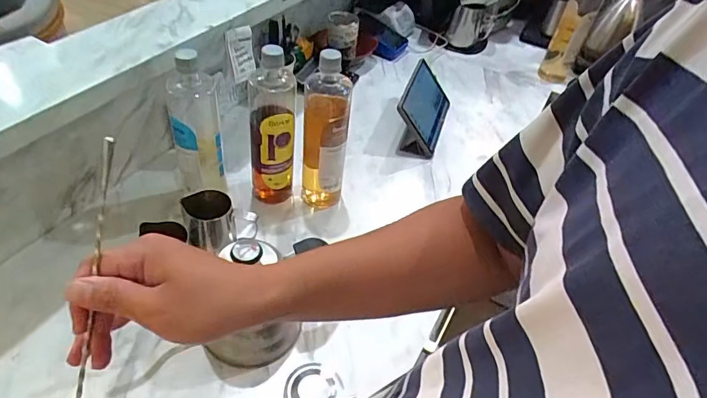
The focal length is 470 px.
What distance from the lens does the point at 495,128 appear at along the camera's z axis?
1.060m

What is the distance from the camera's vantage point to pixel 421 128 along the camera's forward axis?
94.0 centimetres

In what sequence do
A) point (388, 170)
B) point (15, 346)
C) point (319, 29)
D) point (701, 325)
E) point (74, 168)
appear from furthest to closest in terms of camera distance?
1. point (319, 29)
2. point (388, 170)
3. point (74, 168)
4. point (15, 346)
5. point (701, 325)

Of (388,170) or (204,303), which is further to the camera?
(388,170)

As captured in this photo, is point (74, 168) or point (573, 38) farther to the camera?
point (573, 38)

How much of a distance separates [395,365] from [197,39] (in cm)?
54.5

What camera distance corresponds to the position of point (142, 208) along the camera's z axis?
2.504 feet

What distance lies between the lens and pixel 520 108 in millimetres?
1119

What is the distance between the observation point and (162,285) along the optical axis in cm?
30.5

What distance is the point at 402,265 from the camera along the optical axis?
38.4 centimetres

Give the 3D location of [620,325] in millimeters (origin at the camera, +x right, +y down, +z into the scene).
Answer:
(103, 49, 186)

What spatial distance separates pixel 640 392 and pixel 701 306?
0.037 meters

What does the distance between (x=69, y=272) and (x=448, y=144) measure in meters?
0.714

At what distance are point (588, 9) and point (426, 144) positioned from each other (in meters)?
0.526

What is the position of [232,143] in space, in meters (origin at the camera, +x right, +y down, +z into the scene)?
(-0.257, -0.119, 0.990)

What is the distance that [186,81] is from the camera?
616 mm

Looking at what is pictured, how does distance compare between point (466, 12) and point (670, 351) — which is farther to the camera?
point (466, 12)

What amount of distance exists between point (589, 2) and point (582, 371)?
43.48 inches

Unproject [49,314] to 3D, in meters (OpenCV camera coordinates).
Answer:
(-0.395, 0.150, 0.601)

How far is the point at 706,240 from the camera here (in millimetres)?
170

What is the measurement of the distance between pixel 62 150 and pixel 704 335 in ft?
2.301

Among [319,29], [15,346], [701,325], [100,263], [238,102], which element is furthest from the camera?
[319,29]

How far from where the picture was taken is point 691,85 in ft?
0.719
